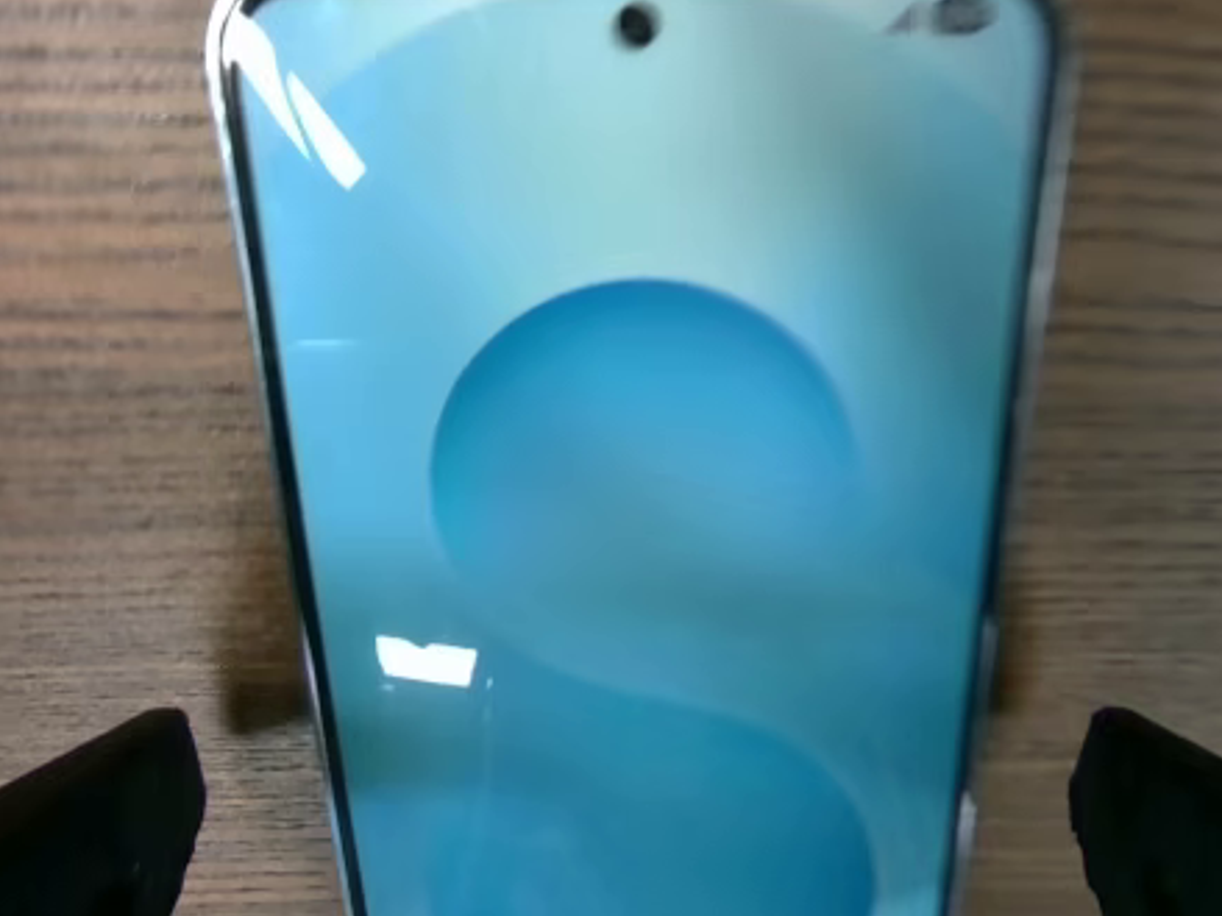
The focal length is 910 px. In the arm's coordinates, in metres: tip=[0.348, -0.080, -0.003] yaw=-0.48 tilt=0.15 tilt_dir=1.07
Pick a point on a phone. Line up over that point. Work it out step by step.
Phone: at (647, 190)
Spot straight below the gripper: (636, 730)
Error right in the picture ≈ 0.000 m
Error up in the picture ≈ 0.058 m
Picture right, in the arm's axes = (cos(yaw), sin(yaw)) = (cos(-0.48), sin(-0.48)) = (0.887, -0.462)
Picture up, in the arm's axes = (-sin(yaw), cos(yaw)) = (0.462, 0.887)
Move = error right × picture right + error up × picture up = 0.000 × (0.887, -0.462) + 0.058 × (0.462, 0.887) = (0.027, 0.051) m
Goal = tip + move = (0.348, -0.080) + (0.027, 0.051) = (0.375, -0.029) m
Distance to move = √(0.027² + 0.051²) = 0.058 m
Lined up before the move (within 0.02 m)? 0.058 ≥ 0.02, so no
